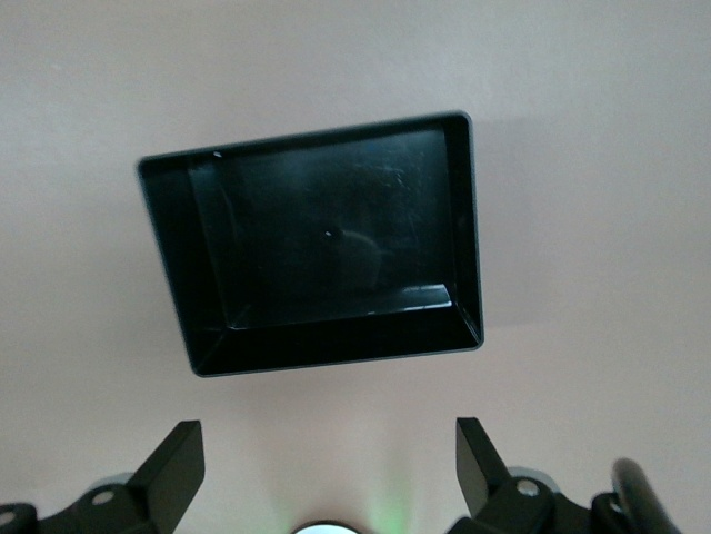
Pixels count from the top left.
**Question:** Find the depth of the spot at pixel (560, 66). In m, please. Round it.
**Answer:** I'd say 0.46 m.

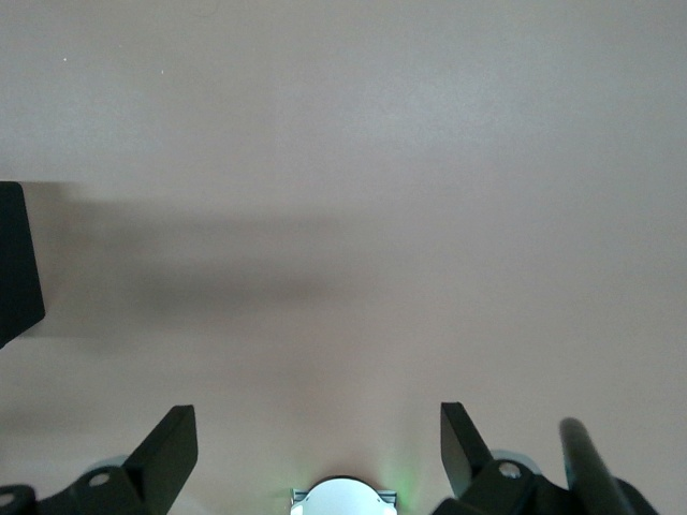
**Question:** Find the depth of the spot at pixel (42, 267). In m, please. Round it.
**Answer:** I'd say 0.66 m.

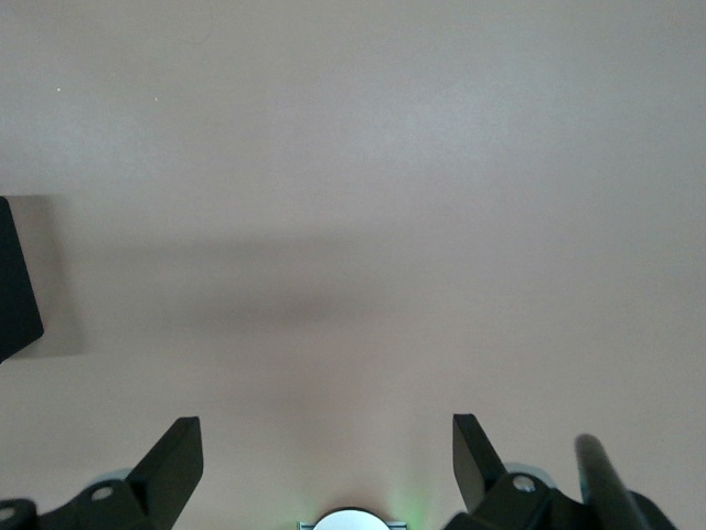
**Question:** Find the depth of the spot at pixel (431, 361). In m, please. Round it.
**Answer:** I'd say 0.66 m.

